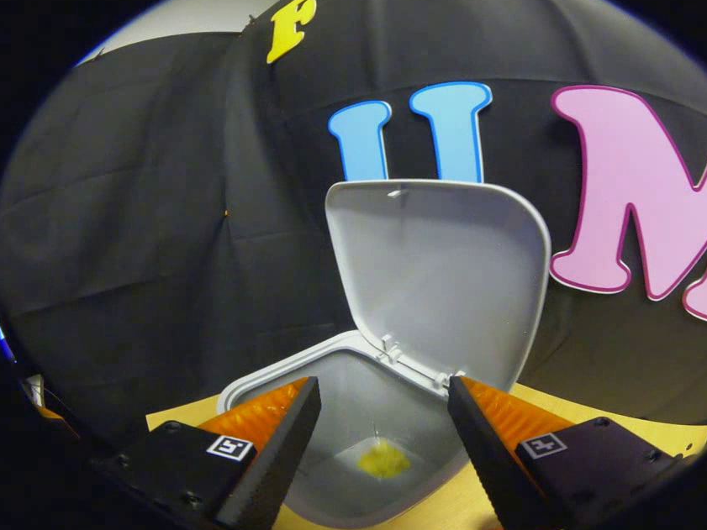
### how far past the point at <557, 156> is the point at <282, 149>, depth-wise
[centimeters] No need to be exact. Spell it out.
thirty-four centimetres

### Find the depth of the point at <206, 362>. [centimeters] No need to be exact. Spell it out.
sixty-six centimetres

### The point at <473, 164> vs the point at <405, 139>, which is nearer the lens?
the point at <473, 164>

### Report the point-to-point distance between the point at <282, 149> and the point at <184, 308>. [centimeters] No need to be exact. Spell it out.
fifty-three centimetres

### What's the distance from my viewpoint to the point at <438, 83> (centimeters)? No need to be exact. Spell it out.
twenty-eight centimetres

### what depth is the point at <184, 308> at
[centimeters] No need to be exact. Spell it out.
sixty-two centimetres

